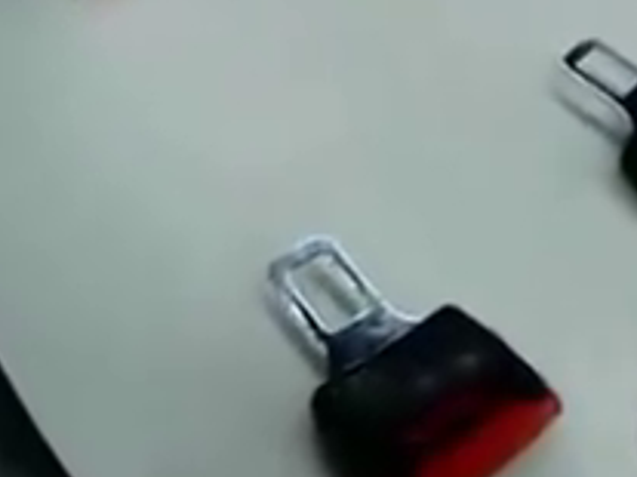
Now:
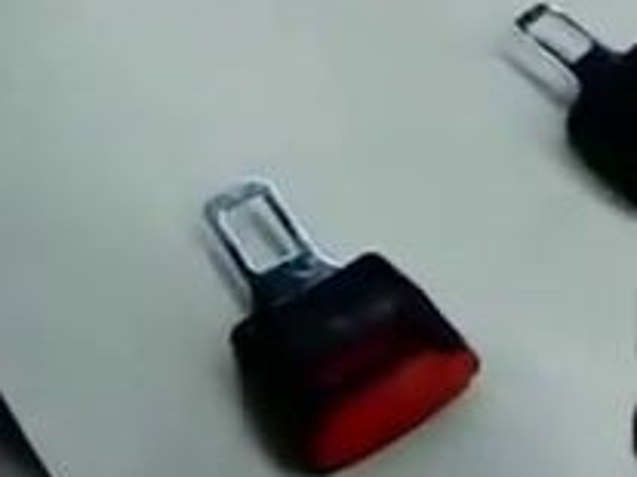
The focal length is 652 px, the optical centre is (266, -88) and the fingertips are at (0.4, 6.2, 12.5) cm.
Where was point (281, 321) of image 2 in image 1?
[358, 382]
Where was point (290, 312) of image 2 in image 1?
[367, 372]
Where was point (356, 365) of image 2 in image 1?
[441, 422]
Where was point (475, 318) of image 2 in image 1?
[547, 360]
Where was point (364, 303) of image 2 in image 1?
[447, 359]
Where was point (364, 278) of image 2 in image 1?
[444, 333]
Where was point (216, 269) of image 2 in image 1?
[287, 333]
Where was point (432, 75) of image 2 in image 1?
[482, 117]
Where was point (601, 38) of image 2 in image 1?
out of view
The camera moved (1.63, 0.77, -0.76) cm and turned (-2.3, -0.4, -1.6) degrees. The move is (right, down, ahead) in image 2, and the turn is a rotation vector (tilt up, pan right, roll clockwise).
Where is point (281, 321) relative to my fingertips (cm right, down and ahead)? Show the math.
Same point in image 1: (358, 382)
Lens distortion: too large to triangulate
Depth ≈ 13.1 cm
Right of the camera ≈ 0.3 cm
Down from the camera ≈ 9.6 cm
From the fingertips = (right, down, depth) − fingertips = (0.3, 9.6, 13.1) − (0.4, 6.2, 12.5) = (-0.1, 3.4, 0.6) cm
Would the fingertips close on that exact spot? no
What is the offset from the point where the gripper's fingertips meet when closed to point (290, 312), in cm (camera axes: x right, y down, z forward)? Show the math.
Same point in image 1: (367, 372)
Lens distortion: too large to triangulate
Depth ≈ 13.3 cm
Right of the camera ≈ 0.6 cm
Down from the camera ≈ 9.4 cm
From the fingertips = (right, down, depth) − fingertips = (0.6, 9.4, 13.3) − (0.4, 6.2, 12.5) = (0.2, 3.2, 0.8) cm
Would the fingertips close on that exact spot? no
